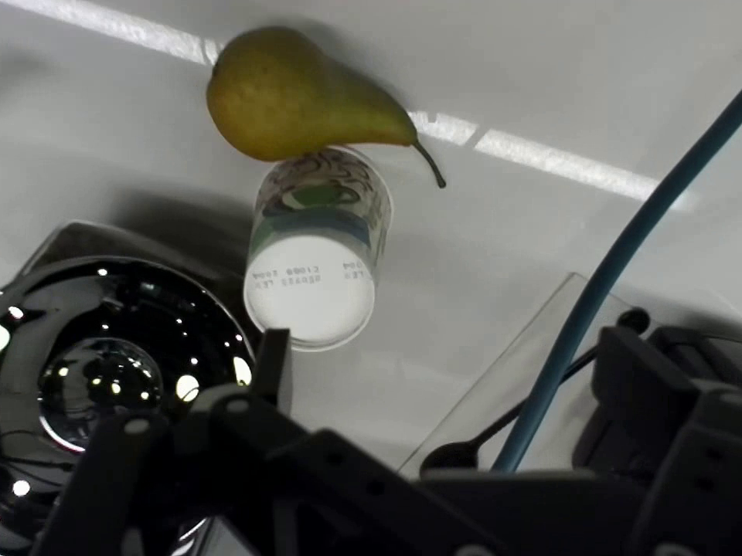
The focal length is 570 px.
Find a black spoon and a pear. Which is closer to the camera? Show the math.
Black spoon: at (457, 454), depth ≈ 44.6 cm
Pear: at (295, 103), depth ≈ 28.1 cm
Depths: 28.1 < 44.6
Answer: pear
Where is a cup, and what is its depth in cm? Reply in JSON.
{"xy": [323, 215], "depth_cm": 26.3}
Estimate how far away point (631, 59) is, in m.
0.323
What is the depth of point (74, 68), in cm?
33.0
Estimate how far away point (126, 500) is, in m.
0.088
